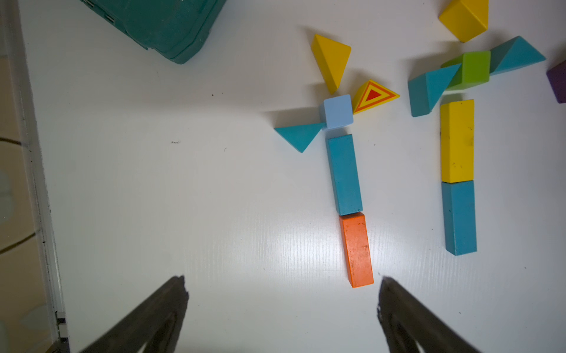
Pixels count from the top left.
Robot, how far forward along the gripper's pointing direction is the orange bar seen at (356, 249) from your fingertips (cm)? 12.2cm
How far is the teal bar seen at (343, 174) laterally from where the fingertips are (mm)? Right 74mm
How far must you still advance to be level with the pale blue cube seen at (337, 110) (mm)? 159mm
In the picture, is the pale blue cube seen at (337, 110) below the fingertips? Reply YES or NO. NO
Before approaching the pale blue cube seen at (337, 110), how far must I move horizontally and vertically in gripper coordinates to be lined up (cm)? Right 5.9cm, up 5.1cm
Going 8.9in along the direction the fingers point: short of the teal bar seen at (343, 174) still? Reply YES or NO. NO
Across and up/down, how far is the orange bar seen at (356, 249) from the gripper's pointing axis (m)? Right 0.093m, down 0.103m
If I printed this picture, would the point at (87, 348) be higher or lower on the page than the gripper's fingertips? Lower
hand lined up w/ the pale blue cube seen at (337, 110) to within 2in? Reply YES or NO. NO
